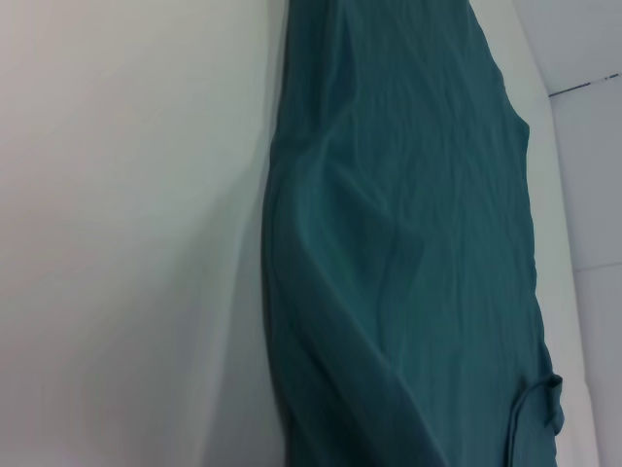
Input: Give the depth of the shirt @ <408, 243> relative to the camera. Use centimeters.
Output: 35.8cm
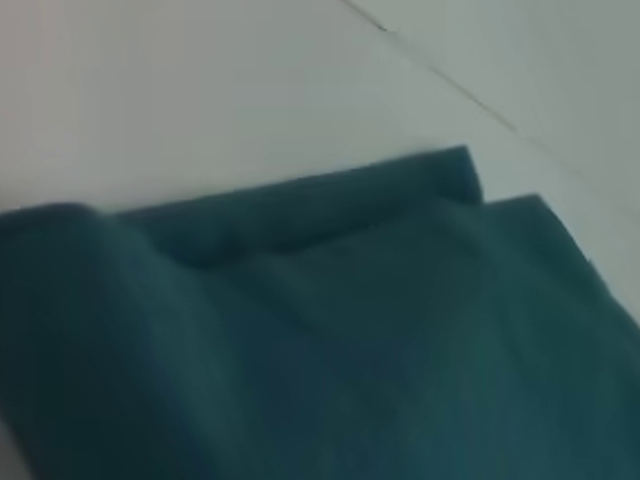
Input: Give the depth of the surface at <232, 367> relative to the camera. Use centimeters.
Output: 28.7cm
